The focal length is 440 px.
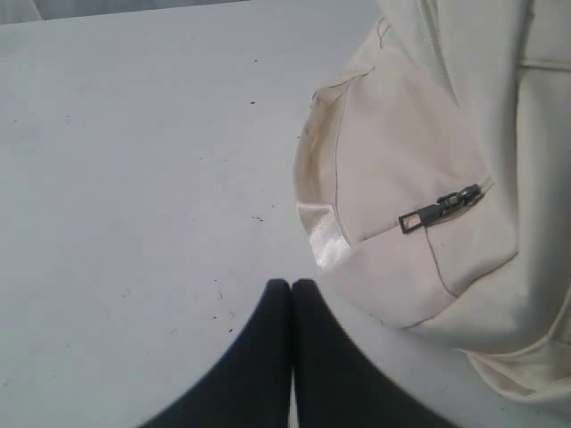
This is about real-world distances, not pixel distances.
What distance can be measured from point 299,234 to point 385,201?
0.08m

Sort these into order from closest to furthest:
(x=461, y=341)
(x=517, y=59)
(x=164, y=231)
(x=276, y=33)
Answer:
(x=517, y=59), (x=461, y=341), (x=164, y=231), (x=276, y=33)

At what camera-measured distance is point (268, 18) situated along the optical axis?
0.59 meters

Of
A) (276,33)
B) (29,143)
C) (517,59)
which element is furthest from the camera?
(276,33)

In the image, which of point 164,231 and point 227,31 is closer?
point 164,231

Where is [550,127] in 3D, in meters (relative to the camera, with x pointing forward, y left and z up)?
(0.135, -0.081, 0.020)

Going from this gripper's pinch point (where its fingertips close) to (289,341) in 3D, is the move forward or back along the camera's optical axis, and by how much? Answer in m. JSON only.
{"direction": "back", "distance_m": 0.031}

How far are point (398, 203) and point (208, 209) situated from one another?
0.15m

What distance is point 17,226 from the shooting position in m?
0.33

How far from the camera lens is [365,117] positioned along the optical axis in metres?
0.30

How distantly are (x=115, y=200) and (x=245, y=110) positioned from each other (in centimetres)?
15.1

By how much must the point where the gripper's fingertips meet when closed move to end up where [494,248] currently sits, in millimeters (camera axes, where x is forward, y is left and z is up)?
(53, -80, 11)

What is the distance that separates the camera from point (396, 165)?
0.25 m

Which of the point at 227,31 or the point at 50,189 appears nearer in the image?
the point at 50,189

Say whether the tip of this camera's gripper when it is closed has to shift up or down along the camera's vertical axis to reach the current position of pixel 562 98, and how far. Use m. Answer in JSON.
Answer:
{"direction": "up", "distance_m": 0.060}

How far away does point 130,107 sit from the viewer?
0.45 metres

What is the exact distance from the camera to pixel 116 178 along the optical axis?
364 millimetres

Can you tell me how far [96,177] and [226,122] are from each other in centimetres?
12.3

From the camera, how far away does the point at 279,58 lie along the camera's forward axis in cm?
49.6

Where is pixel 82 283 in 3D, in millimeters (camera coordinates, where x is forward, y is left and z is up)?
(284, 129, -58)

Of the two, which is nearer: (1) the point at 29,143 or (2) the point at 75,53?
(1) the point at 29,143

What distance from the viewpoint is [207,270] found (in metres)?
0.28

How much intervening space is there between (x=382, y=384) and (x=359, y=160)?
20.9 centimetres

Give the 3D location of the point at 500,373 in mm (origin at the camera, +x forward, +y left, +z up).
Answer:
(207, -101, -84)

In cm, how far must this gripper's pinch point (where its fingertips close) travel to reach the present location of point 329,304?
14.1

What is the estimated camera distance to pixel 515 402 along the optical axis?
208 millimetres

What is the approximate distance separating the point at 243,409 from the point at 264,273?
0.21m
